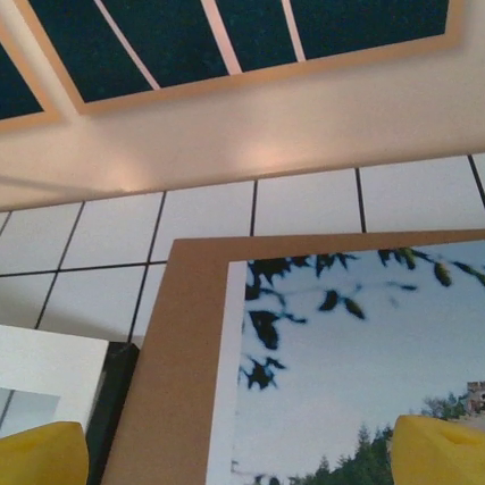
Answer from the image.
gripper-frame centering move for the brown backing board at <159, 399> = left 0.054m, down 0.163m
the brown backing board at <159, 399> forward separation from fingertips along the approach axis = 0.196m
